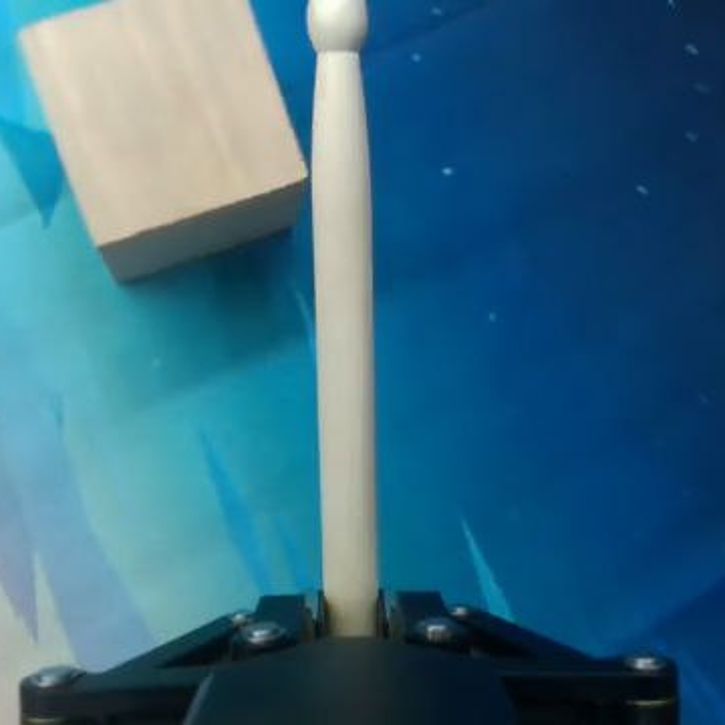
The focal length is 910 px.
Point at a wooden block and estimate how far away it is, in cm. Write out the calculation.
Pixel: (152, 73)
Edge pixels: (63, 160), (276, 85)
Span in the image = √((276 - 63)² + (160 - 85)²) = 226 px
True span ≈ 5.8 cm
Depth = focal length · true span / span in the image = 910 · 5.8 / 226 = 23.4 cm
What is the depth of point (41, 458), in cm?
27.8
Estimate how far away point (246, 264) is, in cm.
29.1
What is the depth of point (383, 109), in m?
0.30
